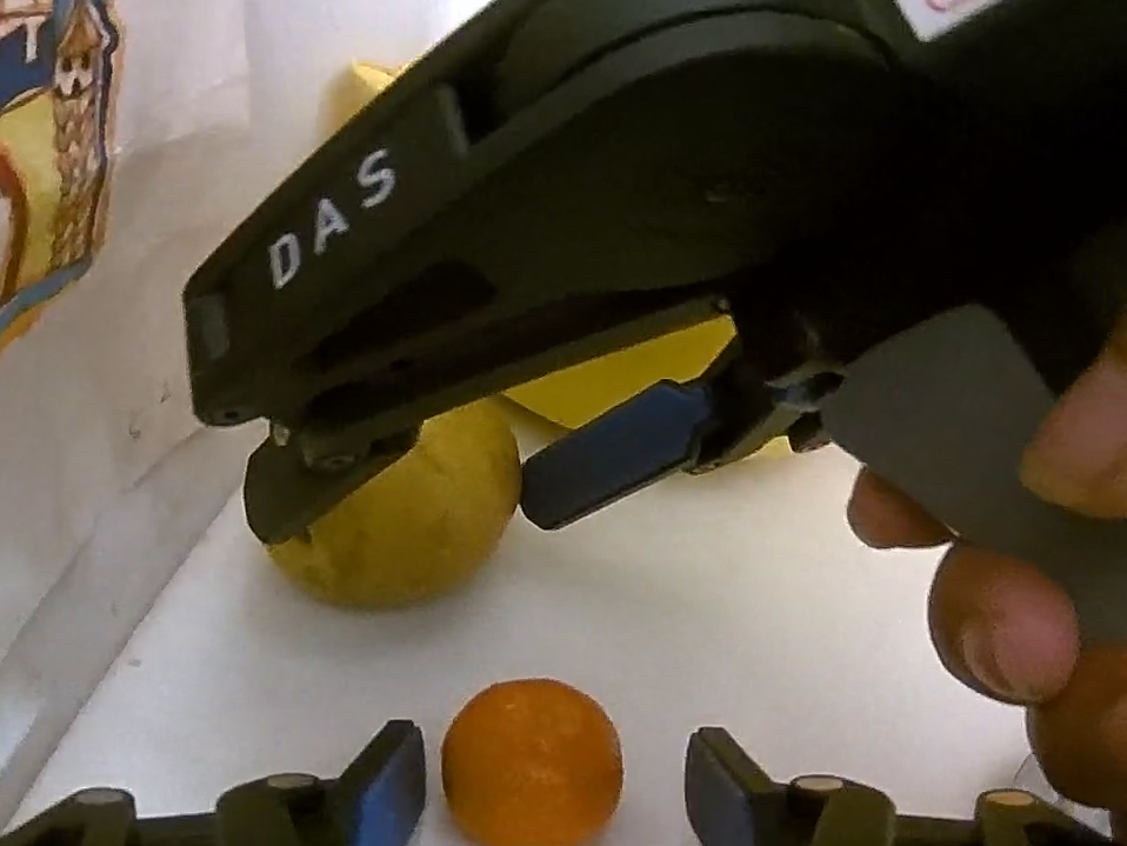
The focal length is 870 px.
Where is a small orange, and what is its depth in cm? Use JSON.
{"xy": [533, 770], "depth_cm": 14.1}
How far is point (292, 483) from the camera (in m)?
0.137
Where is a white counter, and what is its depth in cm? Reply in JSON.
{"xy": [760, 614], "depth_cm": 22.0}
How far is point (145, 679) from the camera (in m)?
0.164
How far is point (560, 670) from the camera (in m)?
0.193
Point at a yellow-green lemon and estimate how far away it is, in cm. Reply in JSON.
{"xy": [407, 503], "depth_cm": 17.0}
